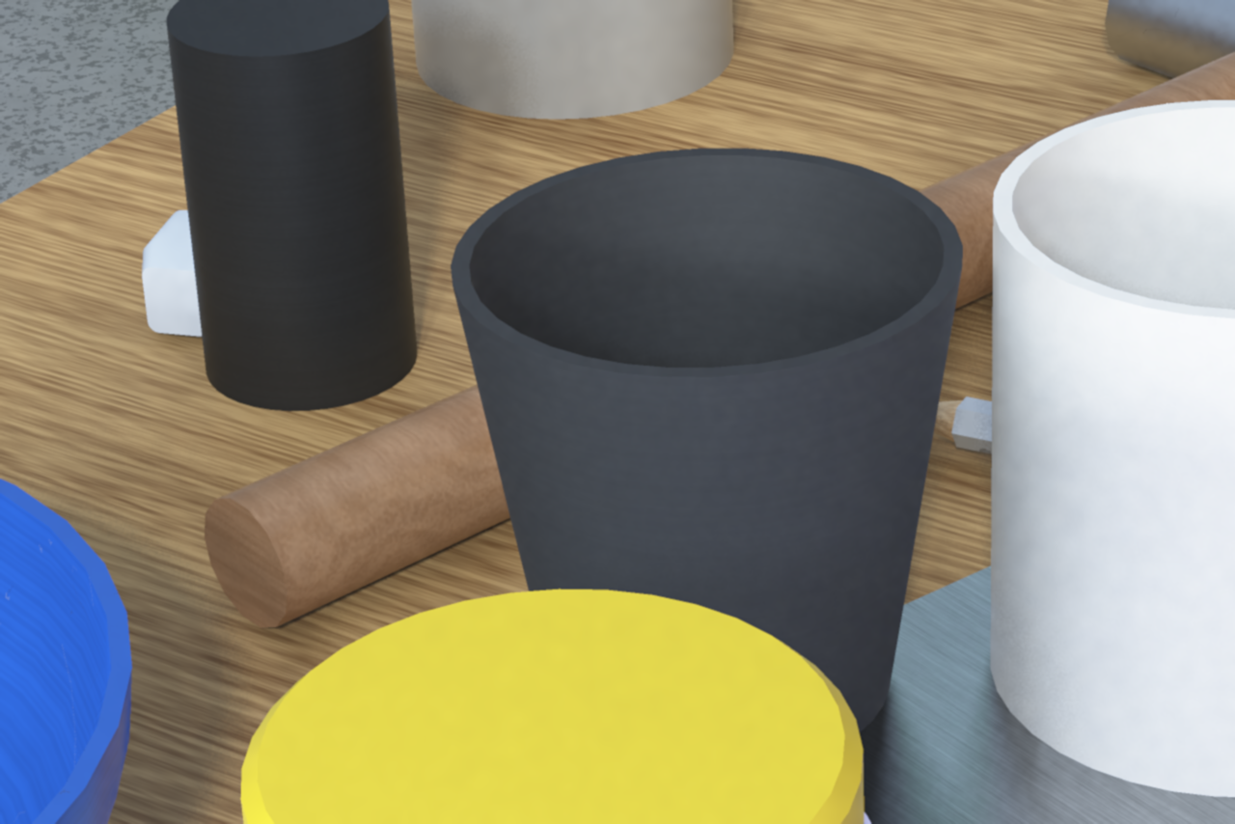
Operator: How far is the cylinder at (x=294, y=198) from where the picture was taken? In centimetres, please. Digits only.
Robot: 69.0
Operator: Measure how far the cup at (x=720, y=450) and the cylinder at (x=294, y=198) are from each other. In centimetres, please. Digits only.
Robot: 16.6
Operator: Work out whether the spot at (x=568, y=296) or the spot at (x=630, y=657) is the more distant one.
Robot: spot at (x=568, y=296)
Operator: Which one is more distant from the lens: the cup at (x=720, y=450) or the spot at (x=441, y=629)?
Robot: cup at (x=720, y=450)
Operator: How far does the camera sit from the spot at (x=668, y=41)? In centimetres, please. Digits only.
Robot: 82.7
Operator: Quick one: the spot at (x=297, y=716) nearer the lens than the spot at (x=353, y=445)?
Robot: Yes
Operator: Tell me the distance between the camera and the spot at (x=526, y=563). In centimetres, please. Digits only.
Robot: 59.1
